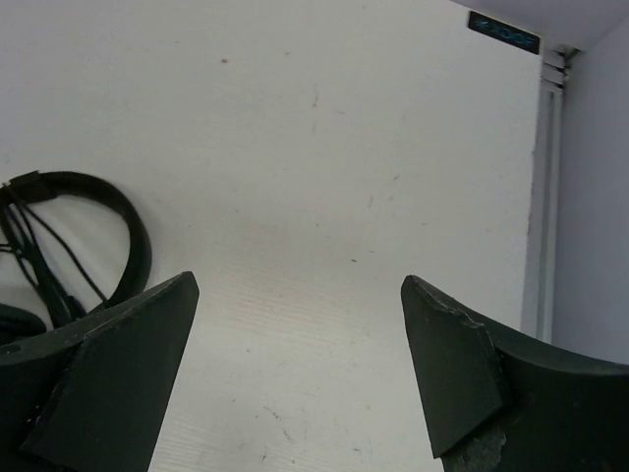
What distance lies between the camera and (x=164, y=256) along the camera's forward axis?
0.362m

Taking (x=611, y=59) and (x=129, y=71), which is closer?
(x=129, y=71)

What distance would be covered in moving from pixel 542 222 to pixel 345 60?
12.12 inches

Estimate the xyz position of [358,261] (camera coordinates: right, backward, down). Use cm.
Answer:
(4.4, -39.4, 2.0)

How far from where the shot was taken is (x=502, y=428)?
0.077 m

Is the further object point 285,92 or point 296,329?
point 285,92

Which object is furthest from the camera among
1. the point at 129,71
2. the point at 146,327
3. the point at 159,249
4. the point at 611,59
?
the point at 611,59

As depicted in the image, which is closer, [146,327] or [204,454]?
[146,327]

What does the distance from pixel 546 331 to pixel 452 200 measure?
0.182 metres

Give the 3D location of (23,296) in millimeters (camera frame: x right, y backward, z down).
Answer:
(-254, -331, 48)

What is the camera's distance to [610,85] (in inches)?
18.75

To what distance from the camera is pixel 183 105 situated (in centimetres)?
40.8

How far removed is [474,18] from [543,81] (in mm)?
129

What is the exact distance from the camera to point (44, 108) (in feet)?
1.248

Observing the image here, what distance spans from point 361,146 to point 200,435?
32.9 cm

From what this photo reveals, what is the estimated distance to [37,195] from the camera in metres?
0.349

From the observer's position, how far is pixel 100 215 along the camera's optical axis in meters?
0.362

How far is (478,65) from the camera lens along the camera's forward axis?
0.497 meters

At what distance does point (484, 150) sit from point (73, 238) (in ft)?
1.485

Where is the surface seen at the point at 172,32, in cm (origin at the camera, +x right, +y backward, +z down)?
(-16.1, -43.0, -23.6)

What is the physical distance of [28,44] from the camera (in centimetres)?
39.6

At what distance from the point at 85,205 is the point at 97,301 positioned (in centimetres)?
9.3

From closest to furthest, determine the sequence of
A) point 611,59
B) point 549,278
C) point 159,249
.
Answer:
point 159,249 < point 549,278 < point 611,59
